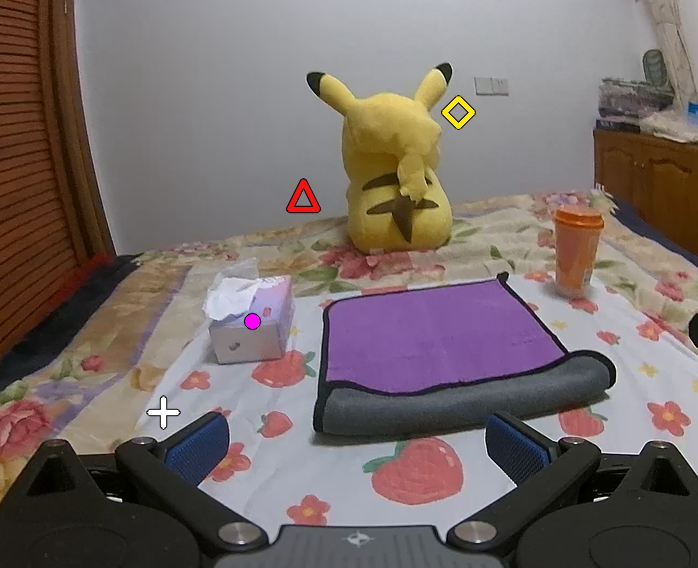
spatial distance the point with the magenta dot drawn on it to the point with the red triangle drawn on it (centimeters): 142.9
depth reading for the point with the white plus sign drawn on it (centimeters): 40.6
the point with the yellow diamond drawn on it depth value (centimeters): 171.9
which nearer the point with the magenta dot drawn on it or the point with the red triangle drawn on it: point with the magenta dot drawn on it
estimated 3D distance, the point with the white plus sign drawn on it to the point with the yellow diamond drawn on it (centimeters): 177.9
